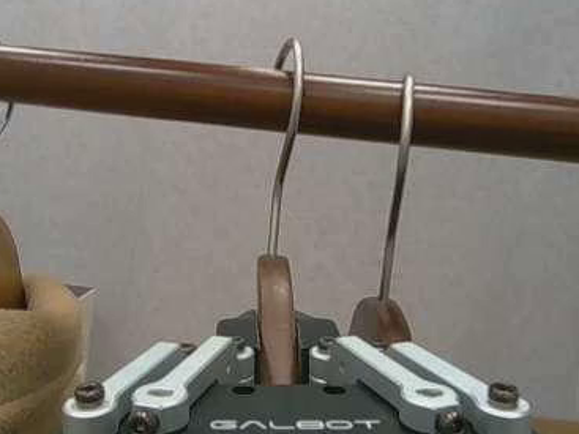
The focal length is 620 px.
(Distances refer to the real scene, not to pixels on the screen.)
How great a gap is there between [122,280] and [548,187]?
2.223ft

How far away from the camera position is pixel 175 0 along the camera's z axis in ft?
3.035

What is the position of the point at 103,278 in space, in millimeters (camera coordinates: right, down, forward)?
(-286, 94, 932)

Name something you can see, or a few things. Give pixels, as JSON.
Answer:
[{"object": "wooden hanger", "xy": [275, 299]}]

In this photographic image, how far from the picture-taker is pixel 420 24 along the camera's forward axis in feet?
3.224

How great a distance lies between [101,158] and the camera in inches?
36.27

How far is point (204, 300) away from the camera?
949 mm

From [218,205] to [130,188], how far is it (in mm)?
138

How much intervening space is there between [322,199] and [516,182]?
30.2cm

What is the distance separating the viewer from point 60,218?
0.926 metres

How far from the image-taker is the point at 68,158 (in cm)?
91.7

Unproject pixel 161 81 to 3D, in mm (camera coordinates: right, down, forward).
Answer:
(-53, -56, 248)

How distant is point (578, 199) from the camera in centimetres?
101.1

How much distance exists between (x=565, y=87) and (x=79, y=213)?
79.6 cm

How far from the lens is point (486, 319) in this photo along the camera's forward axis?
39.03 inches
